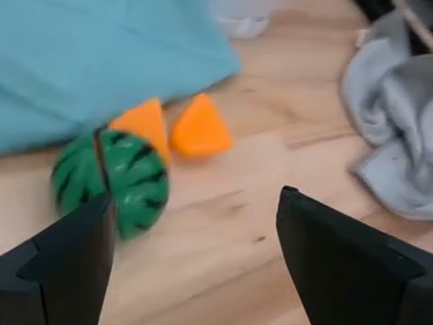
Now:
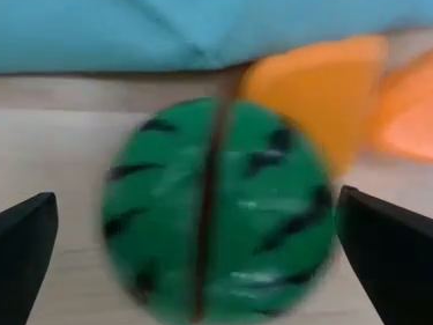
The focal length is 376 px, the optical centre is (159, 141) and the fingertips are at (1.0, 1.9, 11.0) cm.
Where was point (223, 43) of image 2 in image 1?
[90, 117]
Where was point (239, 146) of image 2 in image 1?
[108, 145]
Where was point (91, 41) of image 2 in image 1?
[21, 130]
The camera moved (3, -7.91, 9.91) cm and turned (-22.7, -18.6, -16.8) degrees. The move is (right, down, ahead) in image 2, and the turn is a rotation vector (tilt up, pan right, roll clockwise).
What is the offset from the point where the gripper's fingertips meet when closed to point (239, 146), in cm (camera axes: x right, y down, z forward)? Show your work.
Match in image 1: (108, 145)
Lens distortion: small
Without the rotation = (108, 145) rotated by (22.7, 18.6, 16.8) degrees = (257, -9)
Parallax in y = -9 − 146 = -155 px
Pixels from centre = -9 − 141 = -150 px
Depth = (focal length × move down − pixels from centre × move ahead) ÷ parallax = (376 × (-7.91) − (-150) × 9.91) ÷ (-155) = (-2974.16 − (-1486.5)) ÷ (-155) = -1487.66 ÷ (-155) = 9.6 cm
Right of the camera = (x − centre x) × depth ÷ focal length = (239 − 159) × 9.6 ÷ 376 = 2.0 cm
Down from the camera = (y − centre y) × depth ÷ focal length = (146 − 141) × 9.6 ÷ 376 = 0.1 cm
From the fingertips = (right, down, depth) − fingertips = (2.0, 0.1, 9.6) − (1.0, 1.9, 11.0) = (1.0, -1.8, -1.4) cm
Between the fingers? no
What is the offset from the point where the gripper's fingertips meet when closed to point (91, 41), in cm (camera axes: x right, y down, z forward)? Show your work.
Match in image 1: (21, 130)
Lens distortion: small
Without the rotation = (21, 130) rotated by (22.7, 18.6, 16.8) degrees = (173, -48)
Parallax in y = -48 − 41 = -89 px
Pixels from centre = -48 − 141 = -189 px
Depth = (focal length × move down − pixels from centre × move ahead) ÷ parallax = (376 × (-7.91) − (-189) × 9.91) ÷ (-89) = (-2974.16 − (-1872.99)) ÷ (-89) = -1101.17 ÷ (-89) = 12.4 cm
Right of the camera = (x − centre x) × depth ÷ focal length = (91 − 159) × 12.4 ÷ 376 = -2.2 cm
Down from the camera = (y − centre y) × depth ÷ focal length = (41 − 141) × 12.4 ÷ 376 = -3.3 cm
From the fingertips = (right, down, depth) − fingertips = (-2.2, -3.3, 12.4) − (1.0, 1.9, 11.0) = (-3.2, -5.2, 1.4) cm
Between the fingers? no
